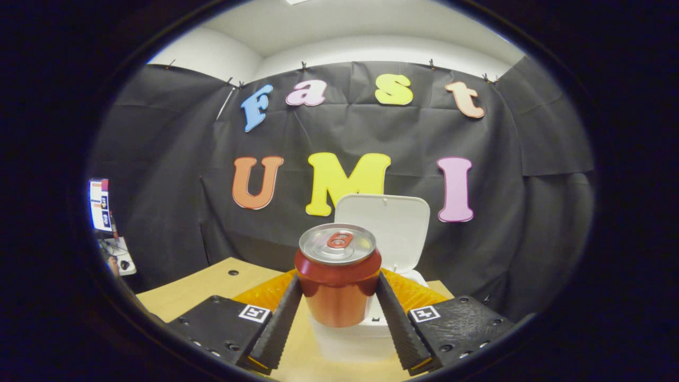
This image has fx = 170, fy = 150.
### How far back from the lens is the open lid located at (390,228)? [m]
0.33 m

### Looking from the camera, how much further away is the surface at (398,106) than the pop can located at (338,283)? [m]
0.56 m

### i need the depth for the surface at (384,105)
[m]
0.67 m

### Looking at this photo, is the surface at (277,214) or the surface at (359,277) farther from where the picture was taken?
the surface at (277,214)

